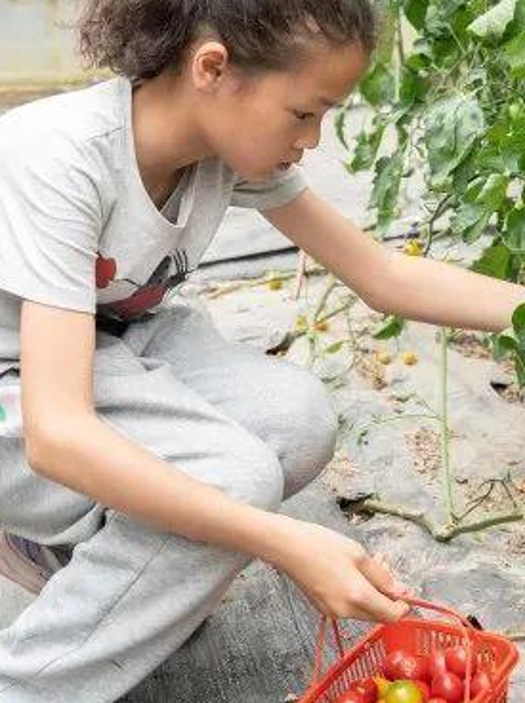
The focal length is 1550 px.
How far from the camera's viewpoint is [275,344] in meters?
2.81

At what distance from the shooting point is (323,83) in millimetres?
1500

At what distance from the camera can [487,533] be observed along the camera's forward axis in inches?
81.2

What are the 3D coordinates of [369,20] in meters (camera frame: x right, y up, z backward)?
(0.11, 0.33, -1.55)

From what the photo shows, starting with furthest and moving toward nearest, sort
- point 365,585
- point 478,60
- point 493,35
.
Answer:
point 478,60
point 493,35
point 365,585

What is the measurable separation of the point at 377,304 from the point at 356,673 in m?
0.44

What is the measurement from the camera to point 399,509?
2.14 meters

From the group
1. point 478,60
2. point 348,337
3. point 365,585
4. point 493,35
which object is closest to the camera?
point 365,585

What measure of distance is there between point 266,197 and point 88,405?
1.48 feet

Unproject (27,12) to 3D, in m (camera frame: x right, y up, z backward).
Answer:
(-0.90, 1.30, -5.95)

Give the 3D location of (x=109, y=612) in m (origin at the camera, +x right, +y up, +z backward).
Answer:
(-0.15, -0.25, -1.51)

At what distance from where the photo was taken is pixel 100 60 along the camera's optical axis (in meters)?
1.66

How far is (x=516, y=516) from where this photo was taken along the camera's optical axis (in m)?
2.03

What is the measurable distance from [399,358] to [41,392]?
1353 millimetres

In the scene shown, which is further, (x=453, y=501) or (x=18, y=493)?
(x=453, y=501)

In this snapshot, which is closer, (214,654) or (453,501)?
(214,654)

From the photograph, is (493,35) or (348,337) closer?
(493,35)

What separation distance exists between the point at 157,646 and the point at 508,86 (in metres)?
0.83

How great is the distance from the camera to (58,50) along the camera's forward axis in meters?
6.00

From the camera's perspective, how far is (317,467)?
1744 millimetres

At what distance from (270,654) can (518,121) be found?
770mm

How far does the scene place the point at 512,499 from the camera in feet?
7.04

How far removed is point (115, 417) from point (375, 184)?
0.74 m
